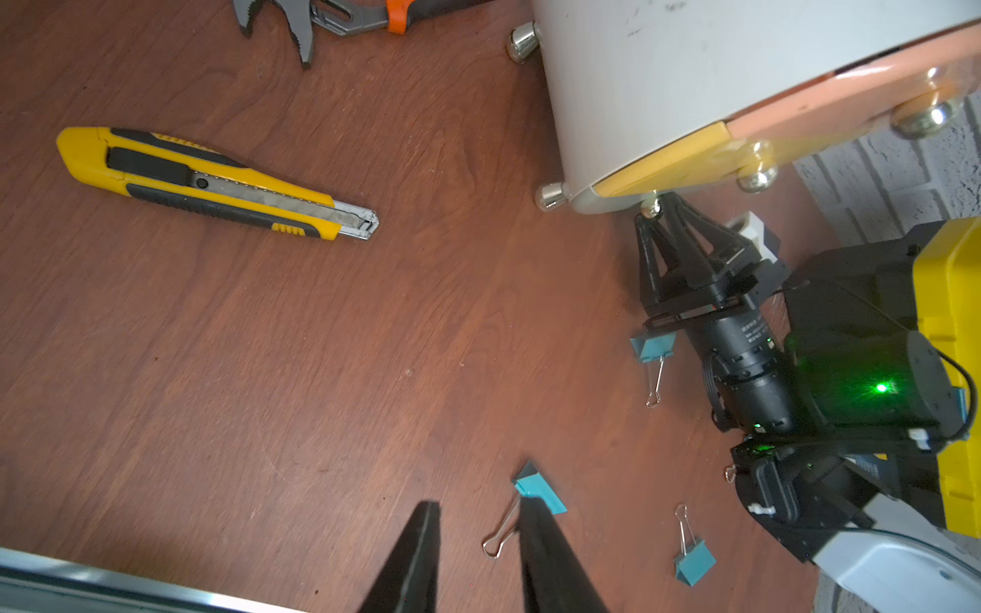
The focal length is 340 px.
Reaching the yellow utility knife at x=151, y=167 means the fingers travel 18.3 cm left, 7.0 cm up and 14.1 cm forward.
To be in line with the teal folded-metal binder clip at x=652, y=348, the fingertips should slide 18.4 cm right.
